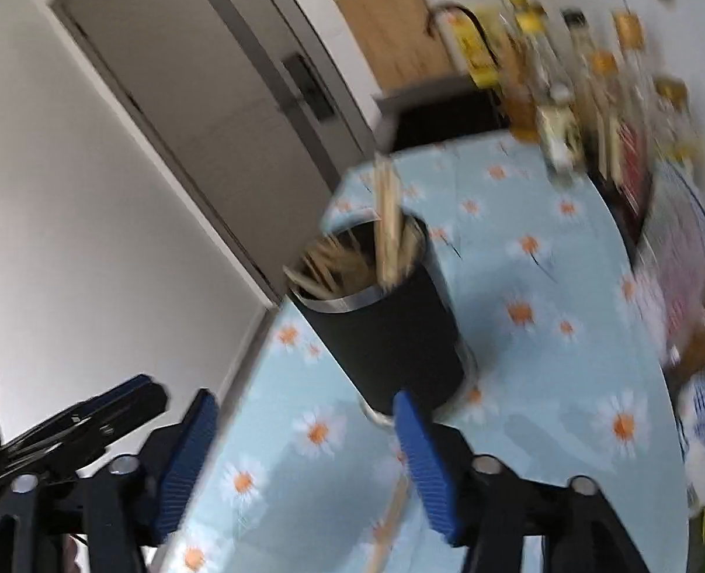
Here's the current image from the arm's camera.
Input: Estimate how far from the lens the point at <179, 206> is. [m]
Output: around 1.553 metres
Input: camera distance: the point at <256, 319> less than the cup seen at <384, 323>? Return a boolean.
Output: false
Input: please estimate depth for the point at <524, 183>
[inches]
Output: around 19.4 inches
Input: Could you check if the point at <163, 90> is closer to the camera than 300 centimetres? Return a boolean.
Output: true
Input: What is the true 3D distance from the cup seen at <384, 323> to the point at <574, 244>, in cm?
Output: around 30.2 centimetres
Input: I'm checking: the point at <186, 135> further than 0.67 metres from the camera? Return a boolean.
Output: true
